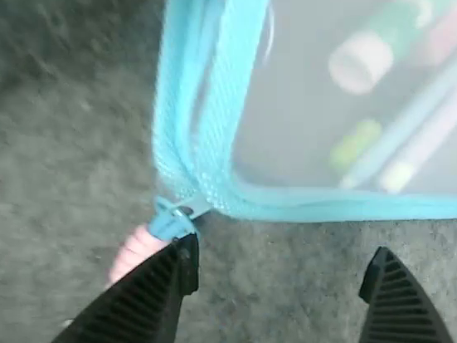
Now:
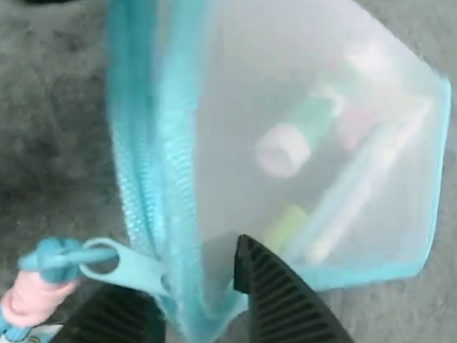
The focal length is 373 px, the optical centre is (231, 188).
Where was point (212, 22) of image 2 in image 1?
out of view
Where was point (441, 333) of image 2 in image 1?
out of view
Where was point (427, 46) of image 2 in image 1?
out of view
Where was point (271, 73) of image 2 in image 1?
out of view
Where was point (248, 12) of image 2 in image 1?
out of view
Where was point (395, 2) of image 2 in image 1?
out of view
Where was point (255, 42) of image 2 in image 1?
out of view
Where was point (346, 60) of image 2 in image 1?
out of view
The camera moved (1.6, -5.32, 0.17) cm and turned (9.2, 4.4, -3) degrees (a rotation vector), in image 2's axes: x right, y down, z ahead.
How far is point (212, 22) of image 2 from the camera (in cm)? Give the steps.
Match in image 1: out of view, so can't triangulate
Estimated depth: about 18.2 cm
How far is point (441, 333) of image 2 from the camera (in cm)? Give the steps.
Match in image 1: out of view, so can't triangulate
Estimated depth: about 23.4 cm
